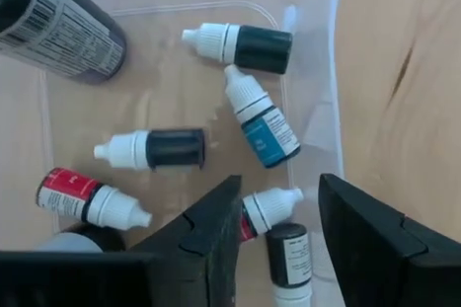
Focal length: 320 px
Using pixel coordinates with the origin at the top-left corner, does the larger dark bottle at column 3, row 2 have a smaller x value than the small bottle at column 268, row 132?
yes
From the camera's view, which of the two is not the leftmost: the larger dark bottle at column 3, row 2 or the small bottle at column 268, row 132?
the small bottle
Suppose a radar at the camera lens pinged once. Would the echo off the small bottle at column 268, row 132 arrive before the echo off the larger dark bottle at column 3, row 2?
no
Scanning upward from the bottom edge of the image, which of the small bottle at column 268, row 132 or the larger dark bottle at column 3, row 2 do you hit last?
the larger dark bottle
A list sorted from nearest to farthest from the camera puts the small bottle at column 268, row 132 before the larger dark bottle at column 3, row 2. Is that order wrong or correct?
wrong
